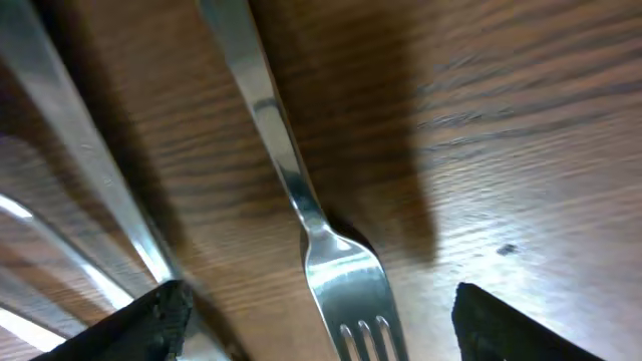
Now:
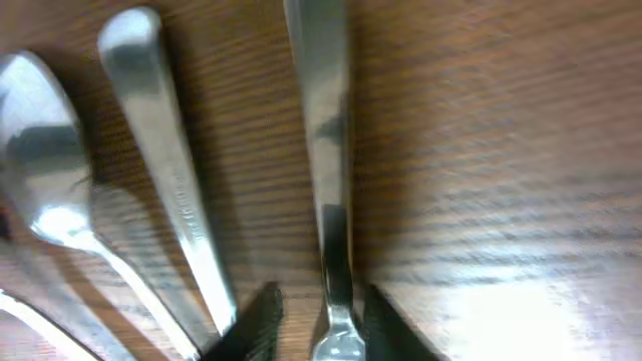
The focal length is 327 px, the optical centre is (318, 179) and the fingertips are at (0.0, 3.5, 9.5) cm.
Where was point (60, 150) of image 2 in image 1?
out of view
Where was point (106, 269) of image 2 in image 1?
[14, 225]
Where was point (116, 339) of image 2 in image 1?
[43, 296]
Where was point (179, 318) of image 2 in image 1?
[100, 263]
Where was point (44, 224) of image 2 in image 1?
out of view
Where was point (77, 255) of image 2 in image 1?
out of view
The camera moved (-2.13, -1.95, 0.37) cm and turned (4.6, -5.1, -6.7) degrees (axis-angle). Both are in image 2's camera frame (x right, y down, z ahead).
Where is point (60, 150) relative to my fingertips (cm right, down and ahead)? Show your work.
Match in image 1: out of view, so can't triangulate
Estimated depth ≈ 10.4 cm
Right of the camera = (x - centre x) · depth / focal length = (60 - 318) · 10.4 / 327 = -8.2 cm
Down from the camera = (y - centre y) · depth / focal length = (150 - 179) · 10.4 / 327 = -0.9 cm
Offset = (right, down, depth) - fingertips = (-8.2, -0.9, 10.4) - (0.0, 3.5, 9.5) = (-8.2, -4.4, 0.9) cm
Between the fingers? no
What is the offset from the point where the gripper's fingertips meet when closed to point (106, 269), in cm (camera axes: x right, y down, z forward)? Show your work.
Match in image 1: (14, 225)
Lens distortion: small
Corrected for the turn = (14, 225) rotated by (-4.6, 5.1, 6.7) degrees = (57, 216)
Shift in y = 216 - 269 = -53 px
Pixels from centre = 216 - 179 = 37 px
Depth = (focal length · move down - pixels from centre · move ahead) / shift = (327 · (-1.95) - 37 · 0.37) / (-53) = (-637.65 - 13.69) / (-53) = -651.34 / (-53) = 12.3 cm
Right of the camera = (x - centre x) · depth / focal length = (106 - 318) · 12.3 / 327 = -8.0 cm
Down from the camera = (y - centre y) · depth / focal length = (269 - 179) · 12.3 / 327 = 3.4 cm
Offset = (right, down, depth) - fingertips = (-8.0, 3.4, 12.3) - (0.0, 3.5, 9.5) = (-8.0, -0.1, 2.8) cm
Between the fingers? no
